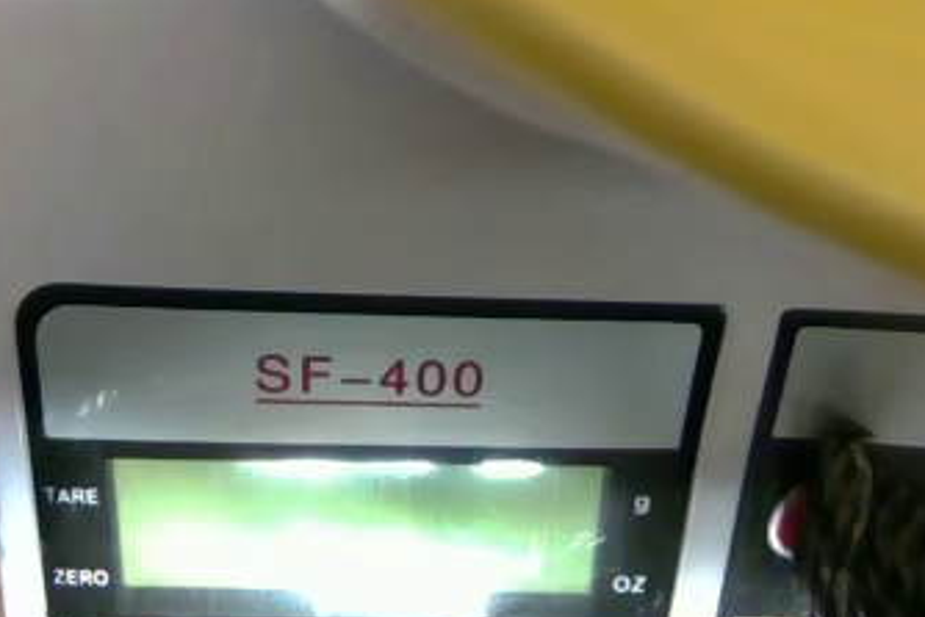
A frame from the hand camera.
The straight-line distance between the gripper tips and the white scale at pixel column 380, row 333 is two centimetres.
